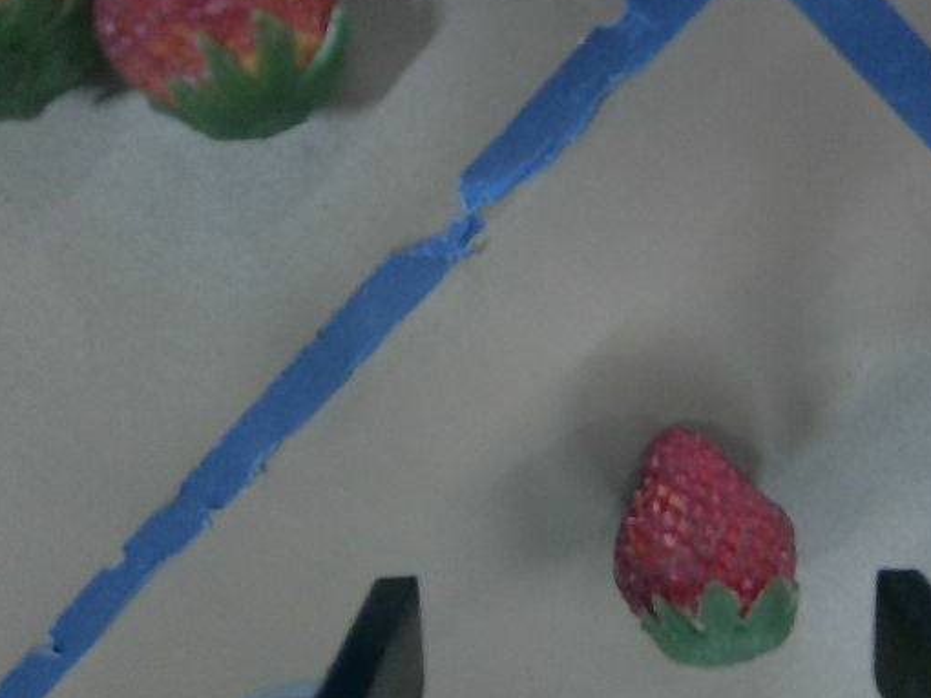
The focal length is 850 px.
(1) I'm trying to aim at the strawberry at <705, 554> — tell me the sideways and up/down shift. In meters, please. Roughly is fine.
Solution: right by 0.01, up by 0.02
